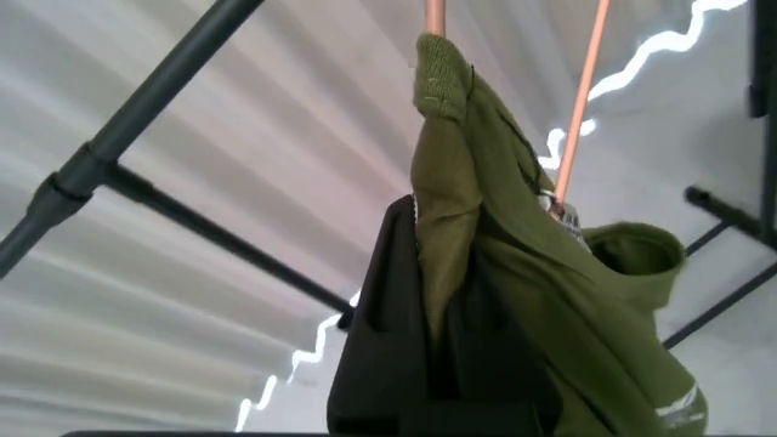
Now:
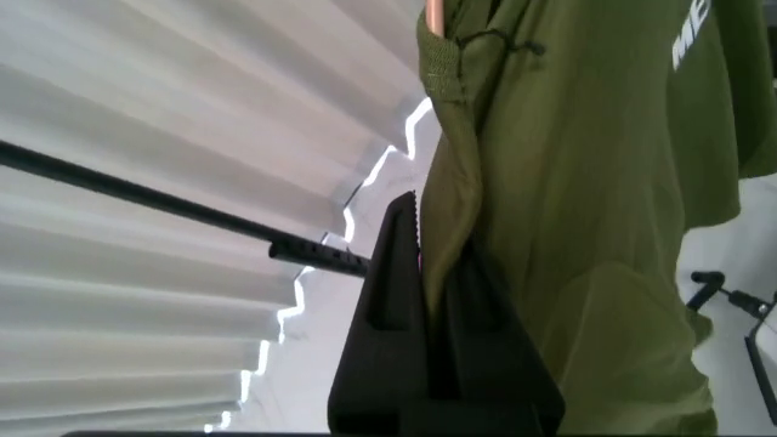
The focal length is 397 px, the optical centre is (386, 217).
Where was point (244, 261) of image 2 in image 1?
[279, 298]
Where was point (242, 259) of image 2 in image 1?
[277, 296]
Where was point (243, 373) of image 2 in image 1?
[244, 402]
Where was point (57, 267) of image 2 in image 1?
[116, 266]
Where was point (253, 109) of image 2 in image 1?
[329, 163]
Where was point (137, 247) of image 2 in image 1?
[190, 262]
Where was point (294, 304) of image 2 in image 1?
[313, 350]
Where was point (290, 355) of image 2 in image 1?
[294, 396]
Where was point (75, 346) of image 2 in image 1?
[105, 342]
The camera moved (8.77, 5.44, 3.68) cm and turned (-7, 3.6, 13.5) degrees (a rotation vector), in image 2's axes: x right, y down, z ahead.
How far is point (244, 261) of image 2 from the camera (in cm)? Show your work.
Same point in image 1: (279, 298)
Lens distortion: small
With the camera's turn undone = (279, 298) rotated by (7, -3.6, -13.5) degrees = (271, 275)
Disparity in x = 271 - 244 = 27 px
Pixels from centre = 271 - 386 = -115 px
Depth = (focal length * move right - pixels from centre * move ahead) / disparity = (397 * 8.77 - (-115) * 3.68) / 27 = (3481.69 - (-423.2)) / 27 = 3904.89 / 27 = 144.6 cm
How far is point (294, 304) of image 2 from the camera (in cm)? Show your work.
Same point in image 1: (313, 350)
Lens distortion: small
With the camera's turn undone = (313, 350) rotated by (7, -3.6, -13.5) degrees = (317, 315)
Disparity in x = 317 - 294 = 23 px
Pixels from centre = 317 - 386 = -69 px
Depth = (focal length * move right - pixels from centre * move ahead) / disparity = (397 * 8.77 - (-69) * 3.68) / 23 = (3481.69 - (-253.92)) / 23 = 3735.61 / 23 = 162.4 cm
